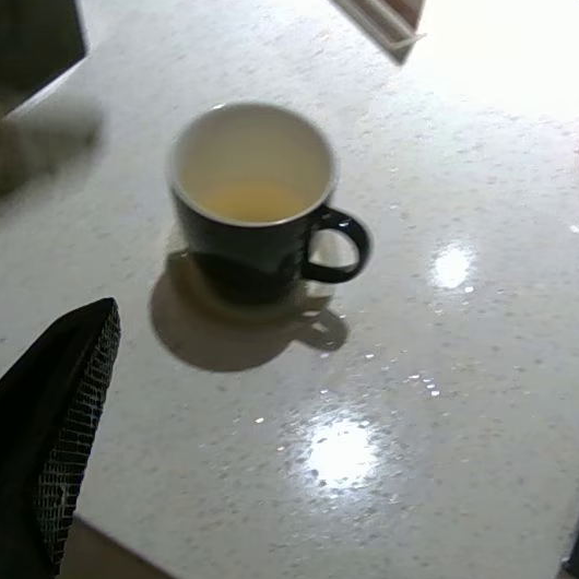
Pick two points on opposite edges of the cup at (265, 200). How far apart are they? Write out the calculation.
Actual size ≈ 9.1 cm
Endpoints: (185, 236), (336, 169)
Size in pixels = √((336 - 185)² + (236 - 169)²) = 165 px
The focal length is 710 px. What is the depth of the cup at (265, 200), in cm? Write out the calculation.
Depth = focal length × actual size / size in pixels = 710 × 9.1 / 165 = 39.2 cm
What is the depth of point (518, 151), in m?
0.53
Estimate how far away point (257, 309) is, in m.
0.45
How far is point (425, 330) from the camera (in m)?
0.45
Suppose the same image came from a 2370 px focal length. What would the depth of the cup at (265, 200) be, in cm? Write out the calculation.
Depth = focal length × actual size / size in pixels = 2370 × 9.1 / 165 = 130.7 cm
